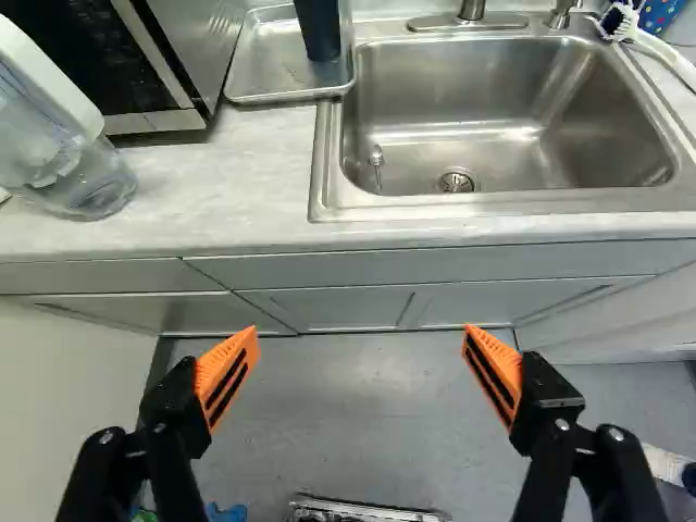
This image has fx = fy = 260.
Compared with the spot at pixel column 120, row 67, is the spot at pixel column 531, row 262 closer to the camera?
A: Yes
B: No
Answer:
B
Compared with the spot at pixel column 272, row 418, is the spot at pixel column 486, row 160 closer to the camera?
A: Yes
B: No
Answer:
A
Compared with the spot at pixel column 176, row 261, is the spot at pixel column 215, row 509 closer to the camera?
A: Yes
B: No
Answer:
B
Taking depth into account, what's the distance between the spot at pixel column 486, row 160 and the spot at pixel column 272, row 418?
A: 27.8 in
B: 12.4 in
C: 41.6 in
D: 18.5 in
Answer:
C
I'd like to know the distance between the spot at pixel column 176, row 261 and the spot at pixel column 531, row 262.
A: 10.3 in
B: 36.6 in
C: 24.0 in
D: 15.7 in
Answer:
C
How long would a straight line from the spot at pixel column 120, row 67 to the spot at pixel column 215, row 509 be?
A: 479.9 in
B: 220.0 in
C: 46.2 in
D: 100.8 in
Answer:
C
